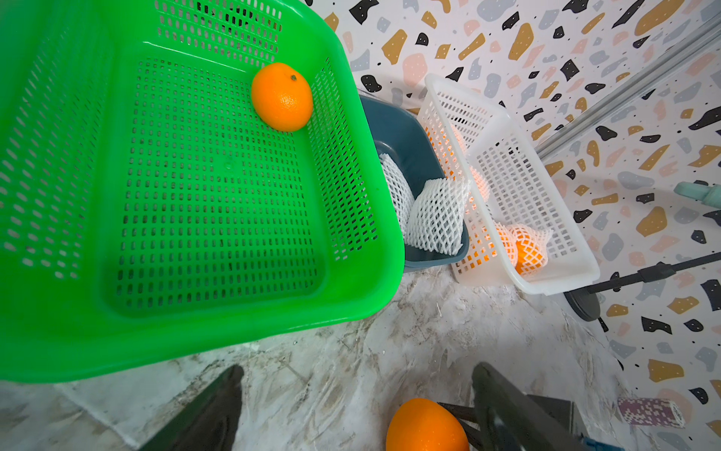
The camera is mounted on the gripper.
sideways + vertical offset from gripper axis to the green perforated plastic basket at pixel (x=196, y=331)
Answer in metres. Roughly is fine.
0.09 to the left; 0.02 down
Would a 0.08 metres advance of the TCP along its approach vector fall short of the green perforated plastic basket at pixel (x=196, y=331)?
No.
